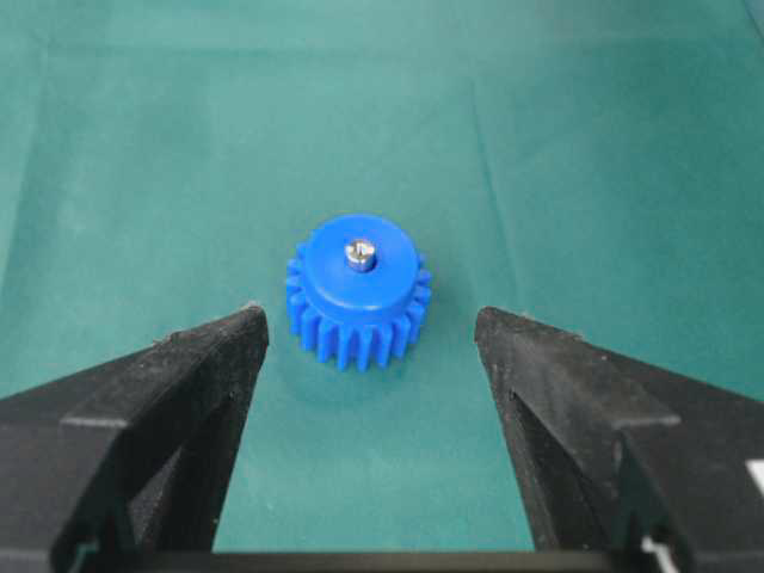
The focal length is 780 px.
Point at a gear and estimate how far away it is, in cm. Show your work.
Position in the image: (359, 279)
Endpoints: (358, 215), (358, 368)
Apparent size = 368 - 215 = 153 px
Real size ≈ 6.8 cm
Distance = focal length × real size / apparent size = 780 × 6.8 / 153 = 34.7 cm
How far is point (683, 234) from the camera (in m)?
0.41
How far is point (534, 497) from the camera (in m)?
0.13
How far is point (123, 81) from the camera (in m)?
0.43
